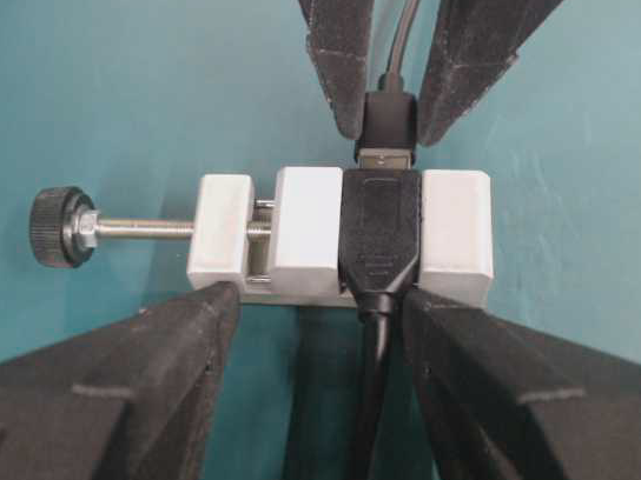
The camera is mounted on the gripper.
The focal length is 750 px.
[request] Determine the distance from the spot at [445, 184] to the spot at [39, 225]. Answer in meters.
[reply] 0.090 m.
[request] Any knobbed screw in view? Answer yes or no.
[reply] Yes.
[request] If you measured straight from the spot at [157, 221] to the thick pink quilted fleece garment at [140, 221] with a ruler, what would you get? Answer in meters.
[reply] Not in frame.
